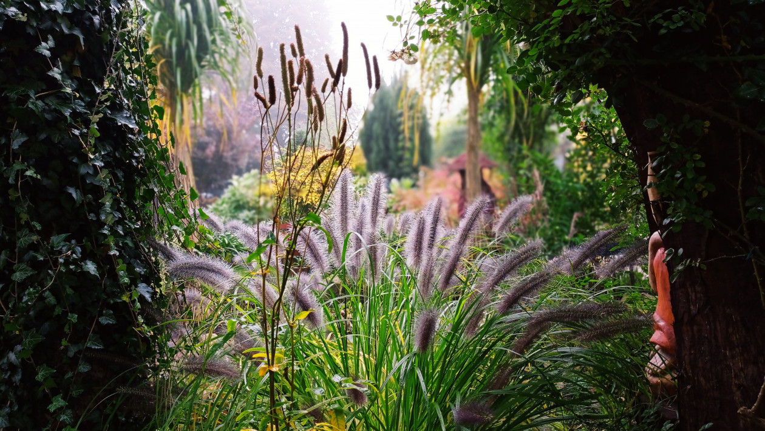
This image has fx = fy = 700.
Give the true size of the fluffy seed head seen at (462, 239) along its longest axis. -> Roughly 17.2 centimetres.
